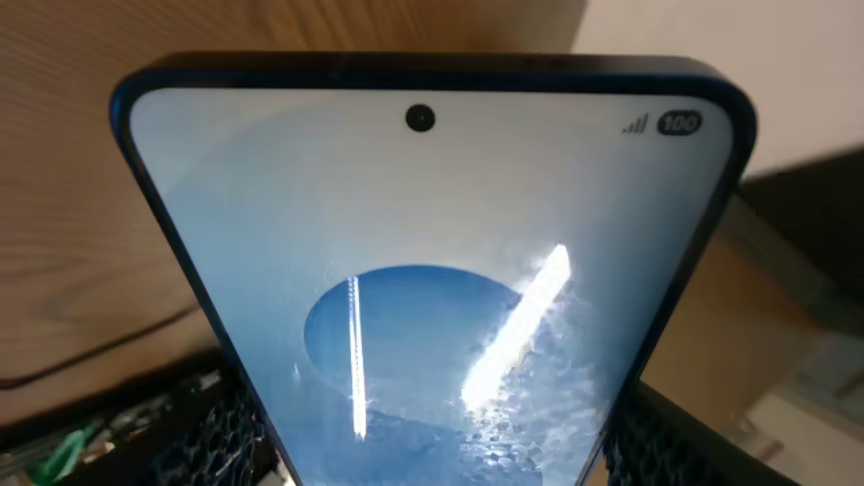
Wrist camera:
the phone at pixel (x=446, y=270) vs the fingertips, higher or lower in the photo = higher
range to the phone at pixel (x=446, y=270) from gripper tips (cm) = 4
